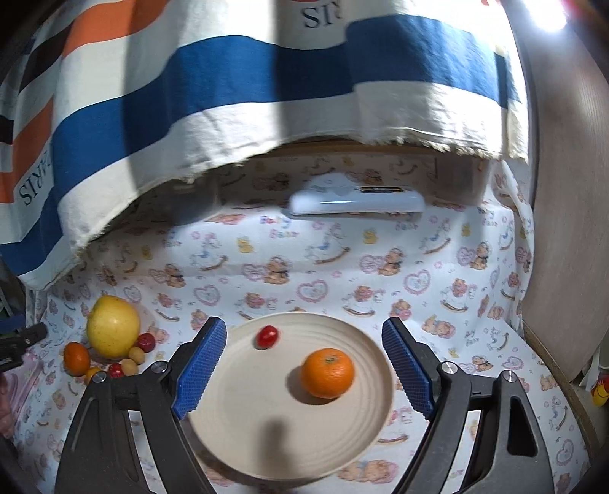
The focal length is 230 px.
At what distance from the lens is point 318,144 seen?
0.336 metres

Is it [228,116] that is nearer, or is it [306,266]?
[228,116]

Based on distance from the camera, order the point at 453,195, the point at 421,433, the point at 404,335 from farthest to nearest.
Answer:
1. the point at 453,195
2. the point at 421,433
3. the point at 404,335

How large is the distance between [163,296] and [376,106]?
1.075 feet

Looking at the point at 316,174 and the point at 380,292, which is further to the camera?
the point at 316,174

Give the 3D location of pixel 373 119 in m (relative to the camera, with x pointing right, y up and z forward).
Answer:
(0.056, 0.110, 0.159)

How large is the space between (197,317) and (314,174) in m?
0.256

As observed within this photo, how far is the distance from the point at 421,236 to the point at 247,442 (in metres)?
0.273

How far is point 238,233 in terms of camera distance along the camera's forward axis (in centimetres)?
23.5

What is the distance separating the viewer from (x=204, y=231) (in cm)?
23.5

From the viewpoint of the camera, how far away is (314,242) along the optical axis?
24.0cm

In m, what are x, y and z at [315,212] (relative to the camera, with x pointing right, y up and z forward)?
(0.011, 0.043, 0.226)

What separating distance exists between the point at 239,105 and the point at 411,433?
1.005 feet

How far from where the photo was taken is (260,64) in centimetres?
14.8

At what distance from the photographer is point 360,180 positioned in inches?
12.09

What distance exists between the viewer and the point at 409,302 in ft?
0.896

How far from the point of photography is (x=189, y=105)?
130mm

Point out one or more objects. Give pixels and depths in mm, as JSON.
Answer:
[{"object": "small red tomato", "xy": [267, 336], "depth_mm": 248}, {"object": "round cream plate", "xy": [266, 448], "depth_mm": 145}]
